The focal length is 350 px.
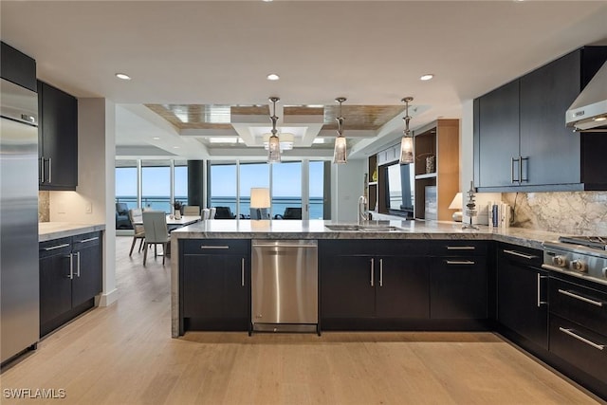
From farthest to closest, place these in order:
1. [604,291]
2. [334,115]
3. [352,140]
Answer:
[352,140]
[334,115]
[604,291]

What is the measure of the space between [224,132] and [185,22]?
15.0ft

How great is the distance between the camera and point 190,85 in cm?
344

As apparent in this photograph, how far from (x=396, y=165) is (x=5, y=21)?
5.89 m

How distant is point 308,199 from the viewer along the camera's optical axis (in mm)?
10977

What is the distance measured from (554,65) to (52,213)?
5099 mm

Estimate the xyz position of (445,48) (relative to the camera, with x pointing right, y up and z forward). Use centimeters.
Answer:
(105, 114, 261)

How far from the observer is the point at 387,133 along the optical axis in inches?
238

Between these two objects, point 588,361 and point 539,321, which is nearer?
point 588,361

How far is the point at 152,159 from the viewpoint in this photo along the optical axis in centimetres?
1047

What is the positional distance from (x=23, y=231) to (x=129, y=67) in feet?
5.00

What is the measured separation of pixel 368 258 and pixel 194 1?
91.9 inches

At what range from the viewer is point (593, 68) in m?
2.55

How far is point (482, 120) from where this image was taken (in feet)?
12.4

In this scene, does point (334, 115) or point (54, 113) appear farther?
point (334, 115)

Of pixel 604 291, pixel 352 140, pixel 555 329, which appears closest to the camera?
pixel 604 291

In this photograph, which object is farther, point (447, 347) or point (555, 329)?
point (447, 347)

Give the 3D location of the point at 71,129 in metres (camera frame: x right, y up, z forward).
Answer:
(-2.51, 0.79, 3.82)

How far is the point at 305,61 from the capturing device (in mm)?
2844

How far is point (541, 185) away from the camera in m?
2.92

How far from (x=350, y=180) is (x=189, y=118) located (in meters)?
5.84

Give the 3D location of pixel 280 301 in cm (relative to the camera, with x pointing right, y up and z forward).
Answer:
(-21, -88, 316)

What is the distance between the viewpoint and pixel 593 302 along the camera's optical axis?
215 cm
